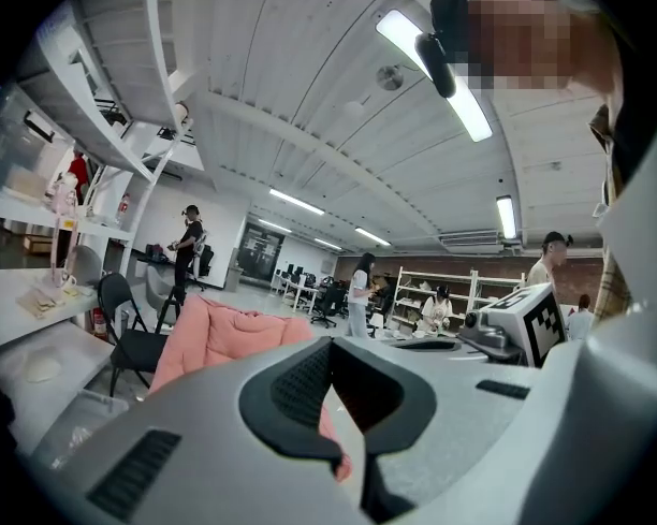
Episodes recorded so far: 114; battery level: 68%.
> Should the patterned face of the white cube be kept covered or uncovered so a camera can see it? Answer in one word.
Uncovered
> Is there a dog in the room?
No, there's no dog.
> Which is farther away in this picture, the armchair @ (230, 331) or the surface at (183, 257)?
The surface at (183, 257).
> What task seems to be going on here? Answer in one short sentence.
A gripper seems to be handling a pink padded garment.
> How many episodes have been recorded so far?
114 episodes
